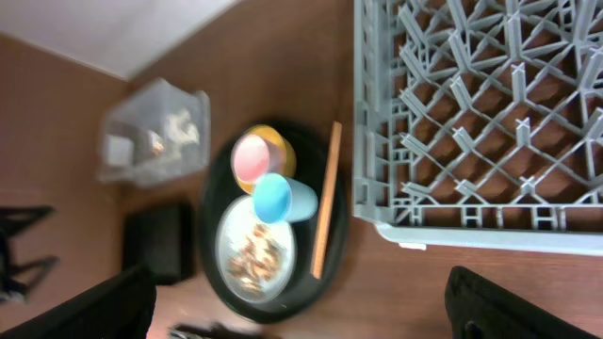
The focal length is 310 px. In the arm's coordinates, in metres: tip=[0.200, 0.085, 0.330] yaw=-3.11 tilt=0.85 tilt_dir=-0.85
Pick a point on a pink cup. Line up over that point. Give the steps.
Pink cup: at (256, 159)
Going straight down, the gripper lands at: (461, 242)
Offset right in the picture ≈ -0.298 m
Offset up in the picture ≈ 0.128 m
Picture right, in the arm's axes = (cos(yaw), sin(yaw)) = (cos(-3.11), sin(-3.11)) = (-1.000, -0.032)
Picture up, in the arm's axes = (-sin(yaw), cos(yaw)) = (0.032, -1.000)
Move = offset right × picture right + offset up × picture up = -0.298 × (-1.000, -0.032) + 0.128 × (0.032, -1.000) = (0.302, -0.118) m
Goal = tip + move = (0.200, 0.085) + (0.302, -0.118) = (0.502, -0.033) m
Length of the move = √(0.302² + (-0.118)²) = 0.324 m
Lined up before the move (within 0.02 m)? 0.324 ≥ 0.02, so no
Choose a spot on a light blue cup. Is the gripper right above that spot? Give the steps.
Light blue cup: at (285, 201)
Going straight down, the gripper lands at: (461, 242)
Offset right in the picture ≈ -0.240 m
Offset up in the picture ≈ 0.057 m
Picture right, in the arm's axes = (cos(yaw), sin(yaw)) = (cos(-3.11), sin(-3.11)) = (-1.000, -0.032)
Picture up, in the arm's axes = (-sin(yaw), cos(yaw)) = (0.032, -1.000)
Move = offset right × picture right + offset up × picture up = -0.240 × (-1.000, -0.032) + 0.057 × (0.032, -1.000) = (0.242, -0.049) m
Goal = tip + move = (0.200, 0.085) + (0.242, -0.049) = (0.442, 0.036) m
Length of the move = √(0.242² + (-0.049)²) = 0.247 m
Lined up (within 0.02 m)? 0.247 ≥ 0.02, so no
